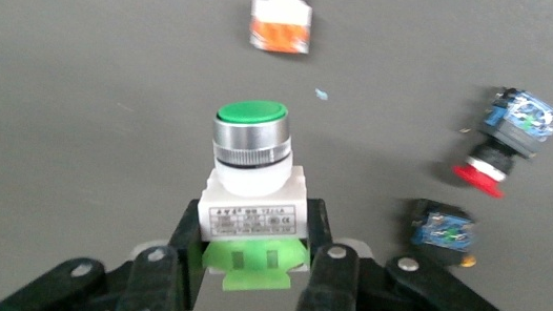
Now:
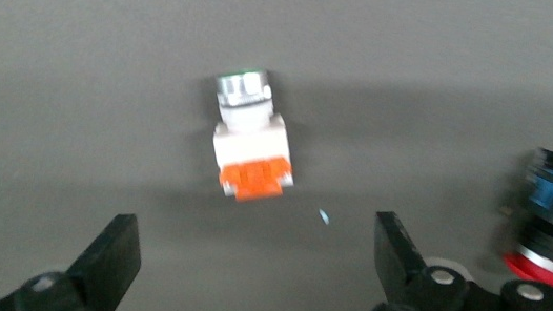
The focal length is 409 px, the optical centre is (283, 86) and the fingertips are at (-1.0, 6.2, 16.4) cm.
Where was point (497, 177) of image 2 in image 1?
[462, 101]
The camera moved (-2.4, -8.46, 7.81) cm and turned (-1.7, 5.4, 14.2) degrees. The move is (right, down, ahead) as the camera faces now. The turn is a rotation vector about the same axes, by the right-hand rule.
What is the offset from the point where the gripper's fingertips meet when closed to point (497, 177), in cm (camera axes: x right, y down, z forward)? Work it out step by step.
Match in image 1: (462, 101)
Lens distortion: small
With the camera's turn undone = (462, 101) rotated by (1.7, -5.4, -14.2) degrees = (415, 50)
Parallax in y = 50 − 177 = -127 px
Pixels from centre = 50 − 86 = -36 px
Depth = (focal length × move down − pixels from centre × move ahead) / parallax = (409 × (-8.46) − (-36) × 7.81) / (-127) = (-3460.14 − (-281.16)) / (-127) = -3178.98 / (-127) = 25.0 cm
Right of the camera = (x − centre x) × depth / focal length = (497 − 283) × 25.0 / 409 = 13.1 cm
Down from the camera = (y − centre y) × depth / focal length = (177 − 86) × 25.0 / 409 = 5.6 cm
From the fingertips = (right, down, depth) − fingertips = (13.1, 5.6, 25.0) − (-1.0, 6.2, 16.4) = (14.1, -0.6, 8.6) cm
Between the fingers? no
